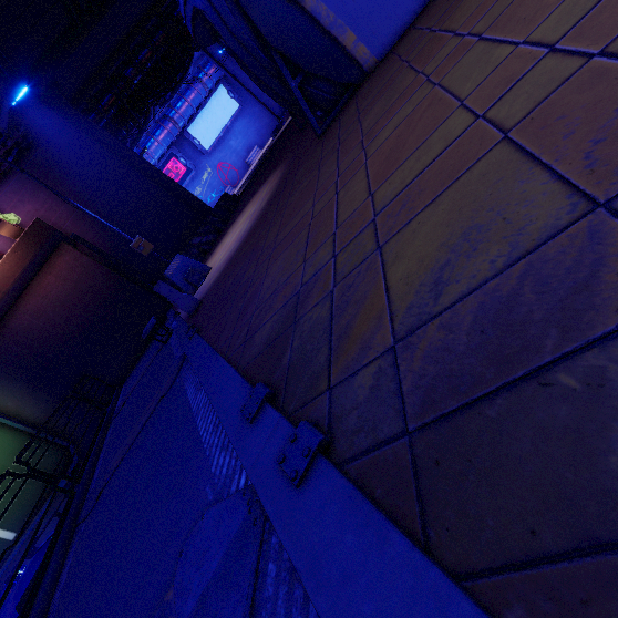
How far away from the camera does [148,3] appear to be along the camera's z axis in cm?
1983

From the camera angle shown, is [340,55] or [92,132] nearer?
[340,55]

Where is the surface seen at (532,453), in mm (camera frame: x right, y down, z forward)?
(573, 371, 891)

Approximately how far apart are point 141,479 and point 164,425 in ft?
2.36

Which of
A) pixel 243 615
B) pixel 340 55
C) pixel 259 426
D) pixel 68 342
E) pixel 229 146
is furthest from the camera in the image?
pixel 229 146

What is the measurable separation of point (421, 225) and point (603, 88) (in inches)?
35.8

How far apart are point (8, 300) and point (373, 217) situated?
15.8 meters

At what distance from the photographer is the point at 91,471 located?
769cm

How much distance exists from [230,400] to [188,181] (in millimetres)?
39627

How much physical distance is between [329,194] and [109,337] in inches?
549

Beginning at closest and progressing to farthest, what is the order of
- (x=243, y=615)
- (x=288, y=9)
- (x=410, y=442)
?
(x=410, y=442)
(x=243, y=615)
(x=288, y=9)

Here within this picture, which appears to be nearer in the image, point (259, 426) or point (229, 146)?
point (259, 426)

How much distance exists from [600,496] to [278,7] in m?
7.74

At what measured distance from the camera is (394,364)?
1.52 metres

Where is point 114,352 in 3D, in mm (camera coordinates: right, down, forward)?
(-8091, 1836, 14988)

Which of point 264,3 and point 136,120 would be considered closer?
point 264,3

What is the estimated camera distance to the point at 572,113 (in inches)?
58.6

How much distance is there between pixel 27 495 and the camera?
13.5 meters

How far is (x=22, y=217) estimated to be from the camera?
16.0 m

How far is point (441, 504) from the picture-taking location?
1.01 m

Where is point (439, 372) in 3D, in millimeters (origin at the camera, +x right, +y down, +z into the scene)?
(481, 235, 1291)

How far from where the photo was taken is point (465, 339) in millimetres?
1275

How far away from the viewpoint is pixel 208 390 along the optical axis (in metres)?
3.49
